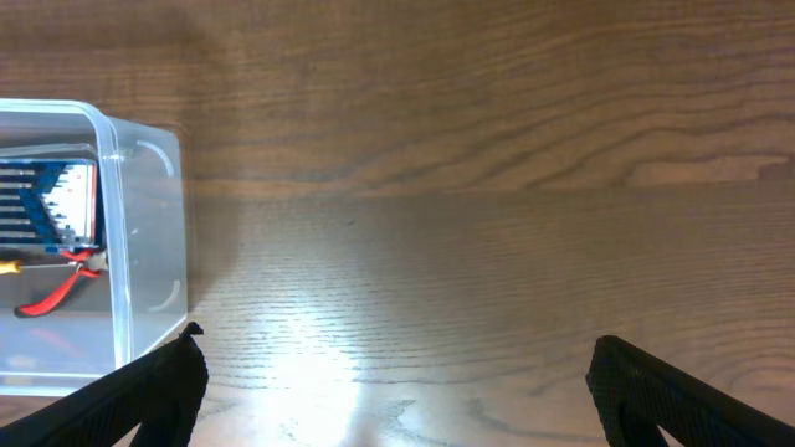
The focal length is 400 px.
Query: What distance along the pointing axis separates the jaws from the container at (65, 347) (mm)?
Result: 205 mm
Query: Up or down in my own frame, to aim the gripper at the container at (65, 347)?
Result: down
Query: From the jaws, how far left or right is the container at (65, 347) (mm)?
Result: 297 mm to the left
